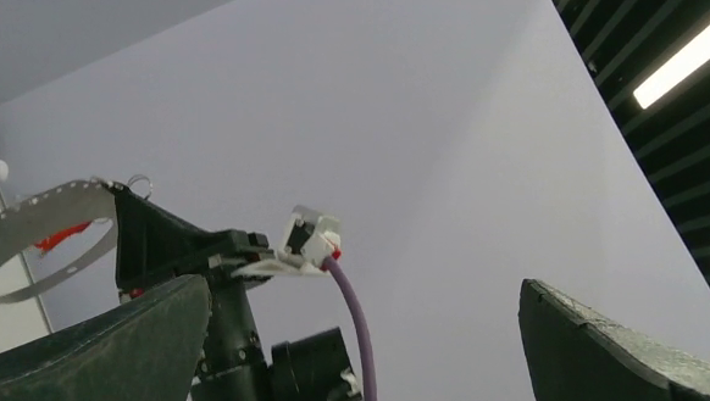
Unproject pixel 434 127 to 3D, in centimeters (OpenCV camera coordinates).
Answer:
(12.9, -11.6, 84.8)

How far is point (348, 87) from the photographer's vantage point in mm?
871

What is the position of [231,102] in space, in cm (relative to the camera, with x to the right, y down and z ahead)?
(-19.9, -15.7, 87.1)

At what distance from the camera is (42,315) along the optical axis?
2.491ft

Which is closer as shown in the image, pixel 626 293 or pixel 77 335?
pixel 77 335

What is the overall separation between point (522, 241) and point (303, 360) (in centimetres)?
52.5

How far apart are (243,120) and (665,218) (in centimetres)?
68.6

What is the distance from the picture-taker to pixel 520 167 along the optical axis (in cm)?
82.8

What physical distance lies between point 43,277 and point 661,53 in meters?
2.431

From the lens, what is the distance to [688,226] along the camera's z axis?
7.982ft

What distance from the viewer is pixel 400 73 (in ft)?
2.864

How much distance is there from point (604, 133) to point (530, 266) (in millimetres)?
254

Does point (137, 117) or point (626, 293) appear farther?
point (137, 117)

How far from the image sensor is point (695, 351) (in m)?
0.748

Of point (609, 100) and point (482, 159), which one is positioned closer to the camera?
point (482, 159)

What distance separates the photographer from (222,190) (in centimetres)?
83.4

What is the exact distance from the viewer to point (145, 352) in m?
0.110
